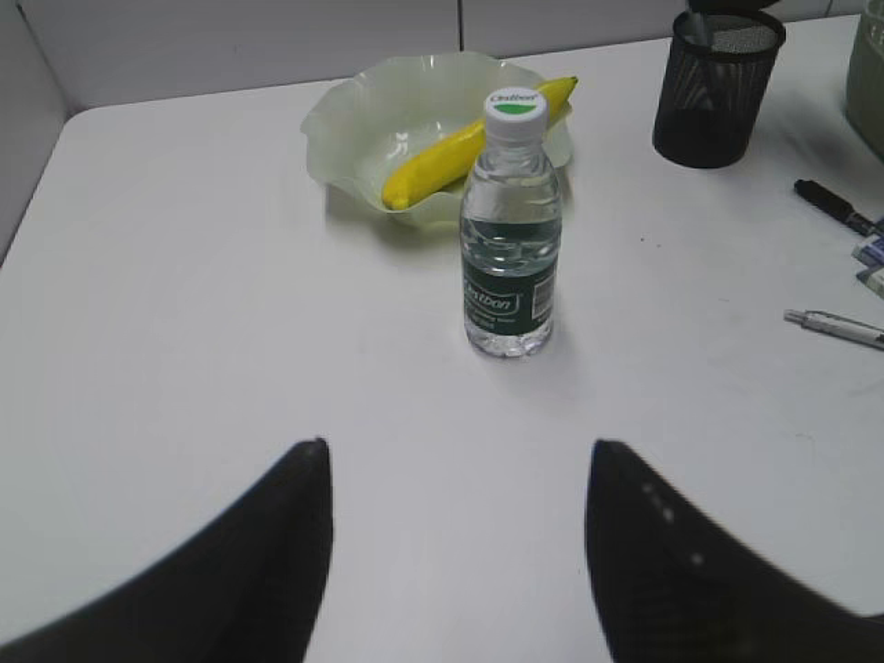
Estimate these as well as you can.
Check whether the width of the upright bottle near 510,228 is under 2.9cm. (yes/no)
no
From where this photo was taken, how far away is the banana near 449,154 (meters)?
0.537m
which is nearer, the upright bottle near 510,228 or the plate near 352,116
the upright bottle
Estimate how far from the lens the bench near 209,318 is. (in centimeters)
47.8cm
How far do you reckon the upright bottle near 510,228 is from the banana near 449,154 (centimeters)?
19.8cm
